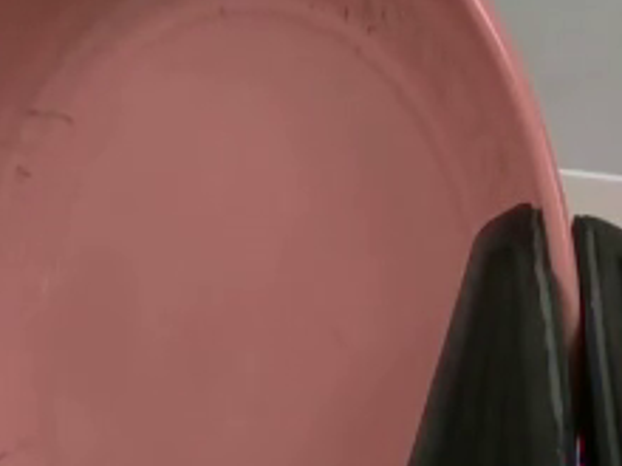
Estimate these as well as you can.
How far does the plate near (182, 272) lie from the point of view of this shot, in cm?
Depth: 19.7 centimetres.
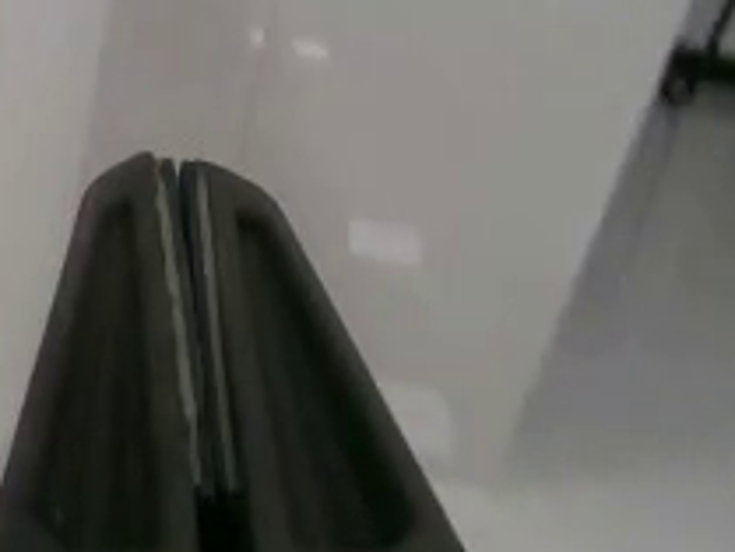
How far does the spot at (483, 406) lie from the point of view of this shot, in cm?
Depth: 135.0 centimetres.
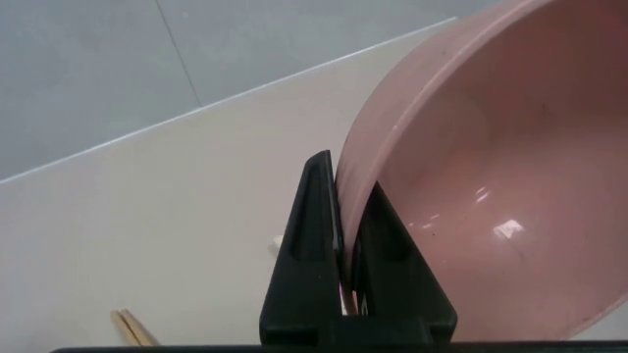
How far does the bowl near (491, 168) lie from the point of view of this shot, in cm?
Depth: 14.8 centimetres.
